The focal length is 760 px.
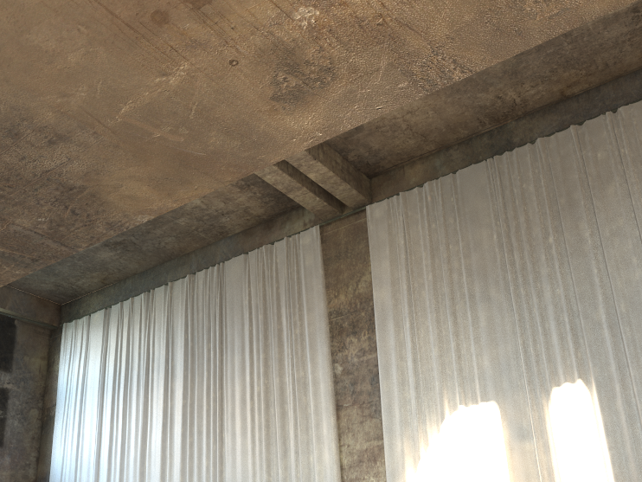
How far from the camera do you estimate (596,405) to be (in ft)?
34.9

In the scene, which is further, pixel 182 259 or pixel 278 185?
pixel 182 259

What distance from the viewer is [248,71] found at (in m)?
3.90

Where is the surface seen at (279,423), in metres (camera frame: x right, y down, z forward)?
(-0.75, 3.34, 13.74)

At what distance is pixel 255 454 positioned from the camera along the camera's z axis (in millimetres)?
13872

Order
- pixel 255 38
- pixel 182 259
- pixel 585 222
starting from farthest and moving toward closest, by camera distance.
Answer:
pixel 182 259, pixel 585 222, pixel 255 38

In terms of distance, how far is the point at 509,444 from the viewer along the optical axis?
11.1 metres

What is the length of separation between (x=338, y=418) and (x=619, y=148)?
6499mm

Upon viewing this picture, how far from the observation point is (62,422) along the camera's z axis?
17.4m

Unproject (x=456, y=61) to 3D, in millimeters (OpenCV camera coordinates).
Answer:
(684, -897, 3895)

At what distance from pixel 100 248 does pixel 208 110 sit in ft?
44.2

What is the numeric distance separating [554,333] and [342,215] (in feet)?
16.6

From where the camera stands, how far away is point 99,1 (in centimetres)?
348

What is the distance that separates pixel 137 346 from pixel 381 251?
635cm

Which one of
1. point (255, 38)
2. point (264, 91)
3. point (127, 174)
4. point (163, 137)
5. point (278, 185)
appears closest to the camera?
point (255, 38)

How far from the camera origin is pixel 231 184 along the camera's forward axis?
48.9ft

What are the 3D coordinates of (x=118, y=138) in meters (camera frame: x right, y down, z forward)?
(-1.12, -0.56, 4.34)

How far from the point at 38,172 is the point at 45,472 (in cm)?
1480

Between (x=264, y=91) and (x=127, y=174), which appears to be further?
(x=127, y=174)

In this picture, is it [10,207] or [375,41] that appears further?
[10,207]

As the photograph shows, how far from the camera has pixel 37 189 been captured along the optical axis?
15.6 feet

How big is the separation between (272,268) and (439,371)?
4545mm

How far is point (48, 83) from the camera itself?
3.92 metres
